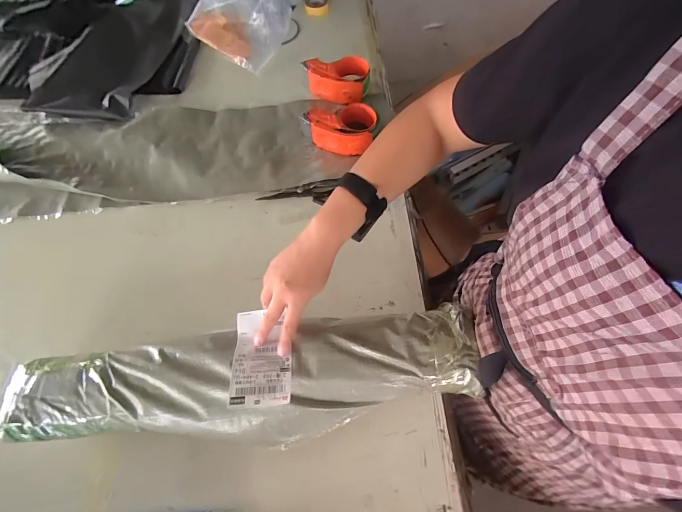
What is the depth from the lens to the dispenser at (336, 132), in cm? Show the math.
Opposite edges: (304, 117), (377, 117)
Real size across the line of sight ~ 15.6 cm
Size in pixels = 377 - 304 = 73 px
Focal length ~ 310 px
Depth = focal length * real size / size in pixels = 310 * 15.6 / 73 = 66.2 cm
